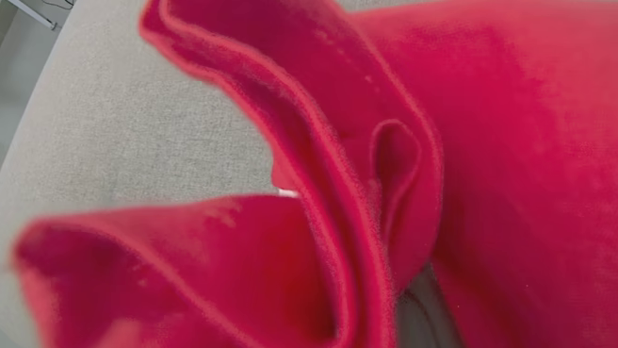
What's the depth to pixel (151,165), in centimetres? Number only. 29.6
Of the two, pixel (25,39) and pixel (123,167), which is closest to the camera? pixel (123,167)
Range to pixel (126,179), in centimetres? Number only. 31.3
Looking at this photo, what's the depth of pixel (195,114), in centimetres? Number only. 28.0
